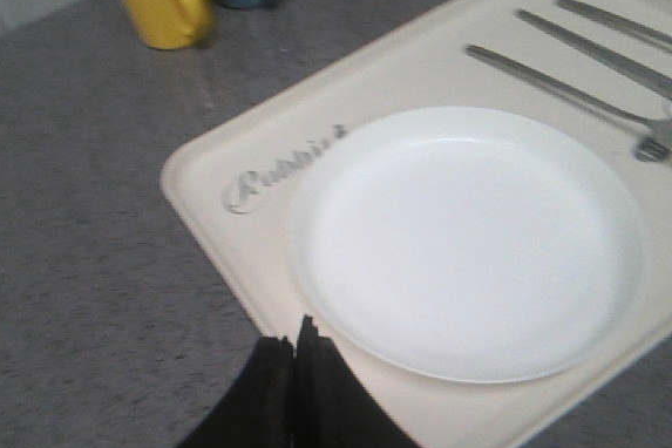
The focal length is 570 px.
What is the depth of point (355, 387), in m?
0.096
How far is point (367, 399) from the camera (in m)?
0.092
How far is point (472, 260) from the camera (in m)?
0.315
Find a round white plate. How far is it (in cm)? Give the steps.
Location: (467, 244)
Edge pixels: (289, 244), (644, 244)
Size in the image = 644 - 289 = 355 px
Actual size ≈ 18.1 cm
Distance from the camera = focal length * actual size / size in the image = 570 * 18.1 / 355 = 29.1 cm
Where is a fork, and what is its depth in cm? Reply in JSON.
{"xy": [654, 148], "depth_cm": 34.5}
